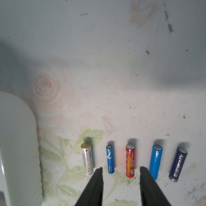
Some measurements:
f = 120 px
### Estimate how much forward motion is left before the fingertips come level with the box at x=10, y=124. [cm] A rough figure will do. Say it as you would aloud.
five centimetres

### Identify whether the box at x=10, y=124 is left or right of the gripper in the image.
left

